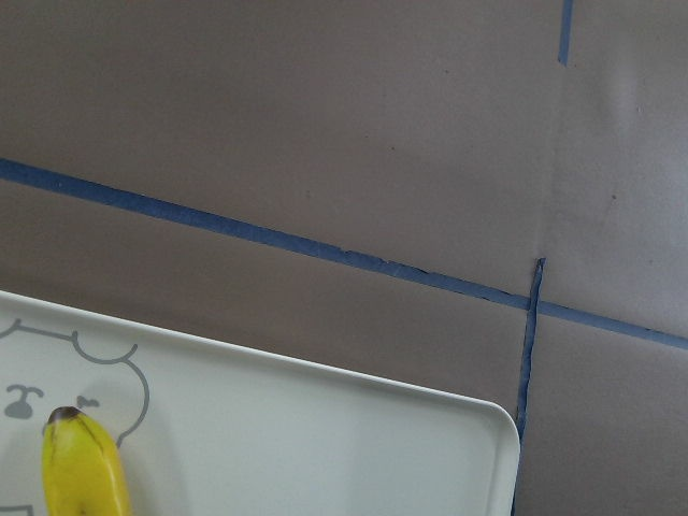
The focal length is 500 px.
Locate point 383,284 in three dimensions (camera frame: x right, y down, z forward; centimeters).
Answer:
(2.6, 1.6, 33.2)

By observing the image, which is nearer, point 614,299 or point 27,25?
point 27,25

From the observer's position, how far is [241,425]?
28.5 cm

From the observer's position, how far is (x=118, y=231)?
267mm

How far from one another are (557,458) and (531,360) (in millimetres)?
79

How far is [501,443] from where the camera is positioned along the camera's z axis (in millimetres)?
358

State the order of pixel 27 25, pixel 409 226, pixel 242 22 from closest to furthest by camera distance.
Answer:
pixel 27 25 < pixel 242 22 < pixel 409 226

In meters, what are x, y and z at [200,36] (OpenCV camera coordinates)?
(-0.085, -0.132, 0.293)

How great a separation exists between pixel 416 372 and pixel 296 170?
0.156 meters

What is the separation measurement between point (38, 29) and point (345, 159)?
182 millimetres

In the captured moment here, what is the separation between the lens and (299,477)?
297mm

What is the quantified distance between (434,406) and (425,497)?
59 millimetres

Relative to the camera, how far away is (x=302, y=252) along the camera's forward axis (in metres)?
0.310

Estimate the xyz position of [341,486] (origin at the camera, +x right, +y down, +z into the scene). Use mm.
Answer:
(-2, 139, 307)

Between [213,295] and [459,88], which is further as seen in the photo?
[459,88]

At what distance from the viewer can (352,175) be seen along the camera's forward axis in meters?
0.329

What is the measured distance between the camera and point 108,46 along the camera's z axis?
27.1 centimetres

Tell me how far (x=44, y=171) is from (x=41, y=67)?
5.5 centimetres

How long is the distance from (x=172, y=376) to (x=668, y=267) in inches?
17.28

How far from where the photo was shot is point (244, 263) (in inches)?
11.58

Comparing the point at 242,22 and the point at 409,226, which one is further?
the point at 409,226

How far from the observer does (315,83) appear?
0.322 meters

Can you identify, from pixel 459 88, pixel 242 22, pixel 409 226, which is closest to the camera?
pixel 242 22
